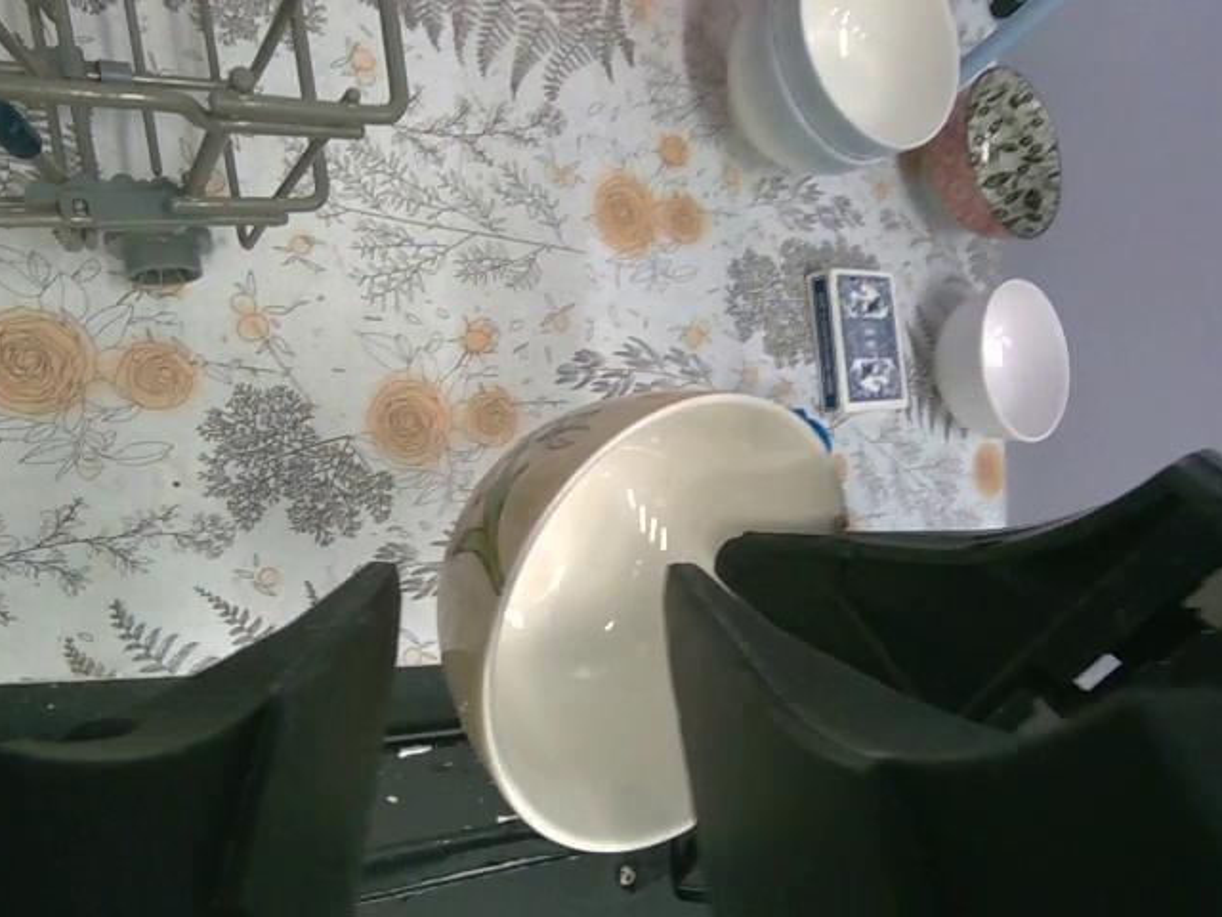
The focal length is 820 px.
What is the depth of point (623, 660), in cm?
24.2
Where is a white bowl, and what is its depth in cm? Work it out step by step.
Location: (1001, 367)
Edges: (1001, 285), (1001, 438)
Span in pixels = 438 - 285 = 153 px
Physical span ≈ 10.7 cm
Distance = focal length × physical span / span in pixels = 820 × 10.7 / 153 = 57.3 cm
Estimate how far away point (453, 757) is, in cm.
37.0
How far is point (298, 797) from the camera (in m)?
0.087
